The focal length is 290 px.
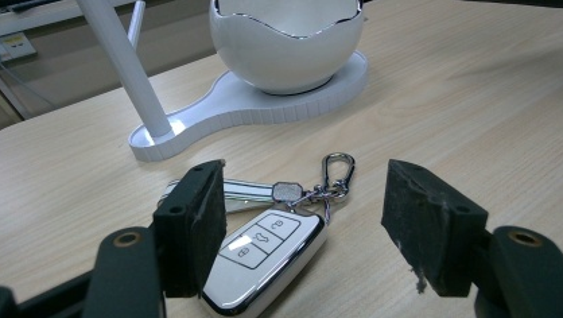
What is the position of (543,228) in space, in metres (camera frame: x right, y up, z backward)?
(0.124, -0.033, -0.137)

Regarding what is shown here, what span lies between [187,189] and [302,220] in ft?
0.26

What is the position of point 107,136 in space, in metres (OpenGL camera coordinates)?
(-0.186, 0.024, -0.310)

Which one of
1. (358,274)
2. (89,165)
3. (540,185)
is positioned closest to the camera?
(358,274)

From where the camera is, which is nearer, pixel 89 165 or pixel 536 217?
pixel 536 217

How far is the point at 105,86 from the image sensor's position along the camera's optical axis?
1268 millimetres

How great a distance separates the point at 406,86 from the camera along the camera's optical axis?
275 millimetres

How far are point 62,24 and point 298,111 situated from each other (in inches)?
50.41

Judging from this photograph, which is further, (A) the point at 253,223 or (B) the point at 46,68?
(B) the point at 46,68

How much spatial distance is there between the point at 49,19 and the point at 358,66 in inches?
49.39

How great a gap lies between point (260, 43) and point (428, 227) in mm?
183

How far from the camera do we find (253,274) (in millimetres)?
128

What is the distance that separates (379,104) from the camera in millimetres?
258

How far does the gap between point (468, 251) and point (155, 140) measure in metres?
0.24

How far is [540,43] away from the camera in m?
0.30

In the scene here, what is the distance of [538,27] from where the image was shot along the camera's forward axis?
13.22 inches

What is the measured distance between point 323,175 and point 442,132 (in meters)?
0.10

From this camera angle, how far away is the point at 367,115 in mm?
246

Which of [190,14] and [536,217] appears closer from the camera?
[536,217]

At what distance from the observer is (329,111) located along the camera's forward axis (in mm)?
259

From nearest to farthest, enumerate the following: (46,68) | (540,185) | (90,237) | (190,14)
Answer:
(540,185) → (90,237) → (46,68) → (190,14)

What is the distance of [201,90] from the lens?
360 millimetres

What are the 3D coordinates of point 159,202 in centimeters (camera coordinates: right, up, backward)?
(-8.5, -3.1, -20.3)
